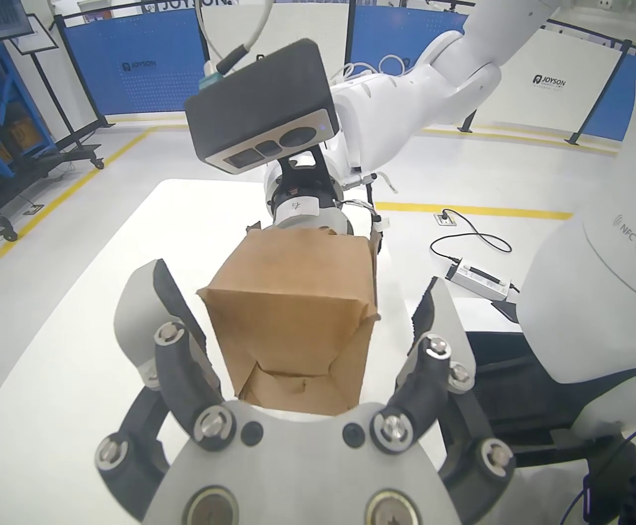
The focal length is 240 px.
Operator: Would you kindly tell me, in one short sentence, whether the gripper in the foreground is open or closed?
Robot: The gripper is open, with its fingers spread apart.
Operator: distance from camera to the surface at <268, 223>, in centimeters? A rough figure will do. Number only.
Robot: 55
Operator: depth of the surface at <46, 316>
[centimeters] A rough figure will do. Number only.
Robot: 103
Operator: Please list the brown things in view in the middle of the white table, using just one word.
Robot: Box
Operator: Could you check which is nearer to the camera, the surface at <318, 168> or the surface at <519, 198>?
Robot: surface at <318, 168>
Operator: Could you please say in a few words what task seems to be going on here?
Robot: Handling a cardboard box
Operator: Estimate how far from the lens the carton at <290, 322> is. [centimeters] A rough figure will do. Number only.
Robot: 10
